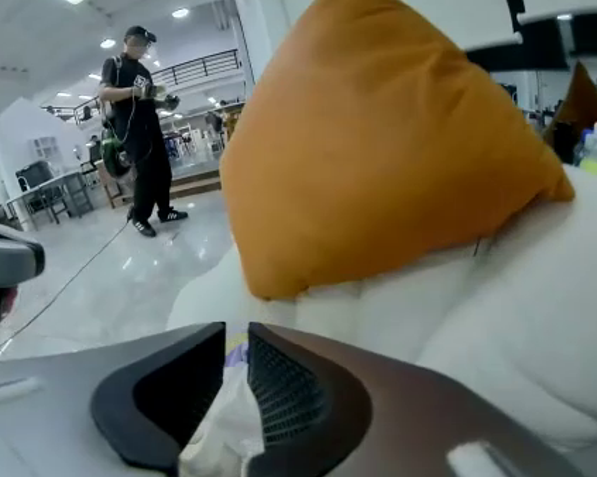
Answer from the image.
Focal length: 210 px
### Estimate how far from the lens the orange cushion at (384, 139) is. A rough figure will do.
0.19 meters

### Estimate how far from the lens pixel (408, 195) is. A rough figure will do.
0.21 meters

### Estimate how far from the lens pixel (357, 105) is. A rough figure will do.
0.20 meters

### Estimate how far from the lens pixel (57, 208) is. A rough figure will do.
2.51 meters

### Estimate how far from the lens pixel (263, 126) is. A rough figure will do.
0.32 meters

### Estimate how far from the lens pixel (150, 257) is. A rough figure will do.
1.29 meters

